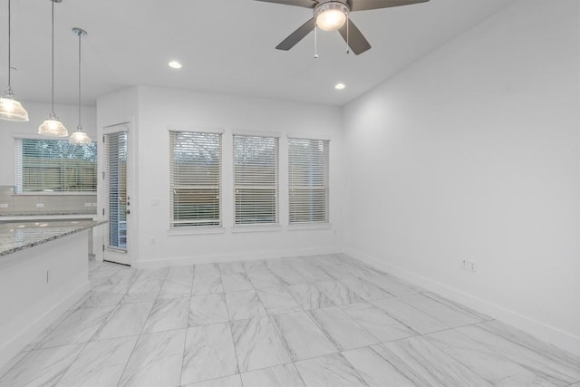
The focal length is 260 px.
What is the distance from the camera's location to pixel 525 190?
2.45 meters

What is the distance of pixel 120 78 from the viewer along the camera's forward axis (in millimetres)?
4141

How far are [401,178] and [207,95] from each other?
3576mm

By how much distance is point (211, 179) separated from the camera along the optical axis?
15.8 feet

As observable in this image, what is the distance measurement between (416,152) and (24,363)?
451cm

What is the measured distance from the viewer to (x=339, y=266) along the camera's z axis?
14.8 ft

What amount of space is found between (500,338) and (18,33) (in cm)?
578

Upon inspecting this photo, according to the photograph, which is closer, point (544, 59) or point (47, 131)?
point (544, 59)

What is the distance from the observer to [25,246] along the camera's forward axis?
1.89m

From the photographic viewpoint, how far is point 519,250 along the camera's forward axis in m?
2.51

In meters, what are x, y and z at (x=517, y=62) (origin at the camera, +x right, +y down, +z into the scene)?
(2.15, -1.24, 2.51)

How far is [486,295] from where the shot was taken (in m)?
2.79

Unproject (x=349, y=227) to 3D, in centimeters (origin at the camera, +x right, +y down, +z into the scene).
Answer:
(120, 70, 535)

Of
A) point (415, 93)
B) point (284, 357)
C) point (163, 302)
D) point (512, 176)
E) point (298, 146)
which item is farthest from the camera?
point (298, 146)

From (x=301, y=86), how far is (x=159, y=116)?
246cm

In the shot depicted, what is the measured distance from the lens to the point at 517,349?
217cm

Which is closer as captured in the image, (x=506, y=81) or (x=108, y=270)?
(x=506, y=81)

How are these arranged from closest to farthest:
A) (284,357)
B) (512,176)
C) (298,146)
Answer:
(284,357), (512,176), (298,146)

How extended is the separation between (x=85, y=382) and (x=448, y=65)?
455 centimetres

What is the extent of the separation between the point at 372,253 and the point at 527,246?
239cm

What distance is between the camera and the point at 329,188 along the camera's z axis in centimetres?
547

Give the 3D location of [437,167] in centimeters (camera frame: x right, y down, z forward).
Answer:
(187, -33, 337)
